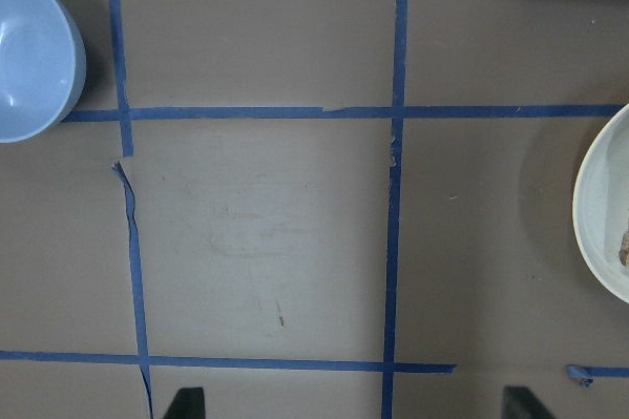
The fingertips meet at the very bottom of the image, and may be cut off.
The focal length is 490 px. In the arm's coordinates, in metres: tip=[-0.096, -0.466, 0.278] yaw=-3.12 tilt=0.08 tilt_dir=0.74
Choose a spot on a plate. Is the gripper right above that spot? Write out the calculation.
Plate: at (601, 193)
Spot straight below the gripper: (346, 235)
Offset right in the picture ≈ 0.216 m
Offset up in the picture ≈ 0.035 m
Picture right, in the arm's axes = (cos(yaw), sin(yaw)) = (cos(-3.12), sin(-3.12)) = (-1.000, -0.022)
Picture up, in the arm's axes = (-sin(yaw), cos(yaw)) = (0.022, -1.000)
Move = offset right × picture right + offset up × picture up = 0.216 × (-1.000, -0.022) + 0.035 × (0.022, -1.000) = (-0.215, -0.040) m
New position = tip + move = (-0.096, -0.466) + (-0.215, -0.040) = (-0.311, -0.506) m
Length of the move = √((-0.215)² + (-0.040)²) = 0.219 m
Lined up (within 0.02 m)? 0.219 ≥ 0.02, so no
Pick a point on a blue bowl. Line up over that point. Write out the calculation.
Blue bowl: at (29, 64)
Spot straight below the gripper: (346, 235)
Offset right in the picture ≈ -0.271 m
Offset up in the picture ≈ 0.156 m
Picture right, in the arm's axes = (cos(yaw), sin(yaw)) = (cos(-3.12), sin(-3.12)) = (-1.000, -0.022)
Picture up, in the arm's axes = (-sin(yaw), cos(yaw)) = (0.022, -1.000)
Move = offset right × picture right + offset up × picture up = -0.271 × (-1.000, -0.022) + 0.156 × (0.022, -1.000) = (0.274, -0.150) m
New position = tip + move = (-0.096, -0.466) + (0.274, -0.150) = (0.178, -0.616) m
Length of the move = √(0.274² + (-0.150)²) = 0.312 m
Lined up to begin with (within 0.02 m)? 0.312 ≥ 0.02, so no
